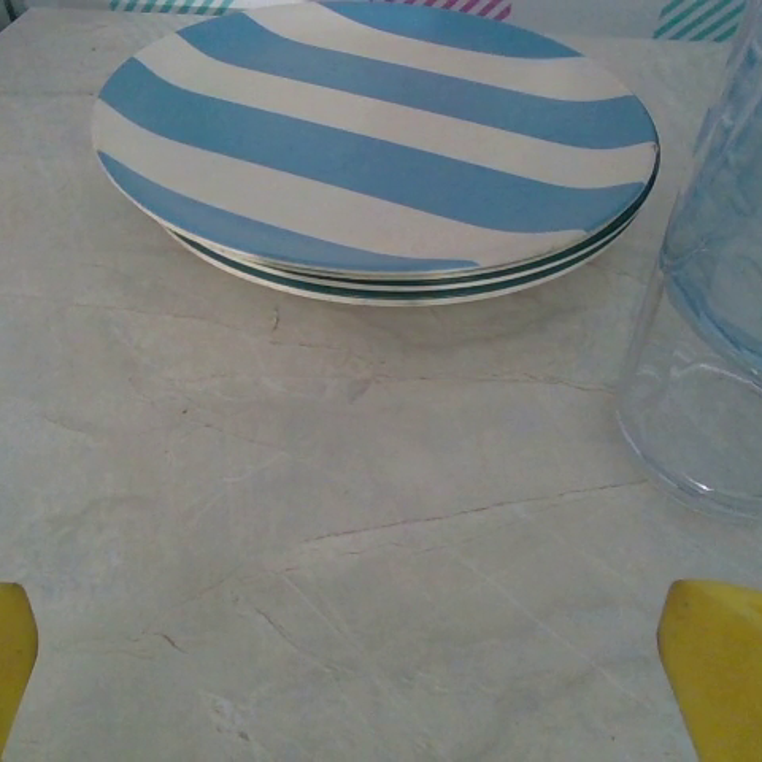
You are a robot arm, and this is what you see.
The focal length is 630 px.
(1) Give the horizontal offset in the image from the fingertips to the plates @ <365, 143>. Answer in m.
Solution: right by 0.009
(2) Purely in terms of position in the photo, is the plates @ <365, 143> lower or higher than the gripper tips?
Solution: higher
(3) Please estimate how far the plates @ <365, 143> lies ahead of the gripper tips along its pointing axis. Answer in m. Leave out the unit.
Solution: 0.170
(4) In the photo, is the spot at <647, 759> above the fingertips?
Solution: no
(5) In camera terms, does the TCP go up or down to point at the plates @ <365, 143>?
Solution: up
